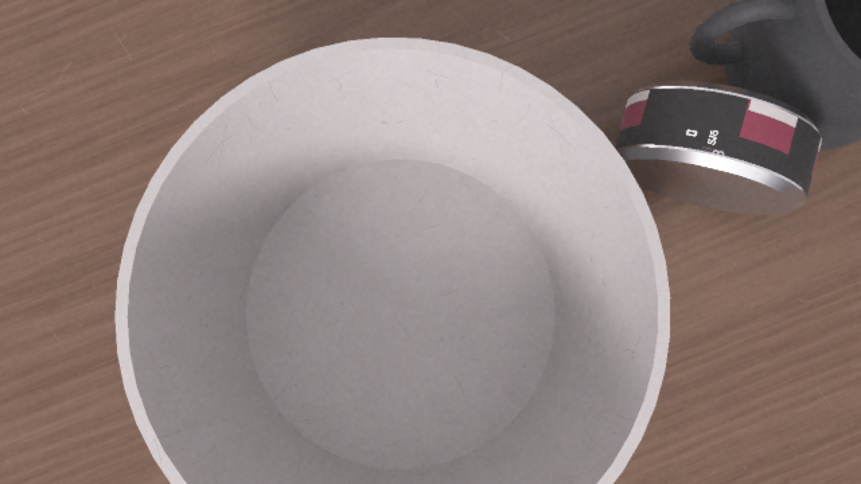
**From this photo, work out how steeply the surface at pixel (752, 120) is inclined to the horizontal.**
3 deg

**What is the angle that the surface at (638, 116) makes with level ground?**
68 deg

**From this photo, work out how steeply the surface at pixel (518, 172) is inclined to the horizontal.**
70 deg

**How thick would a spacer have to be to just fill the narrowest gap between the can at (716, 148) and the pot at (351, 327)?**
2 centimeters

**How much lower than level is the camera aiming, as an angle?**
84 deg

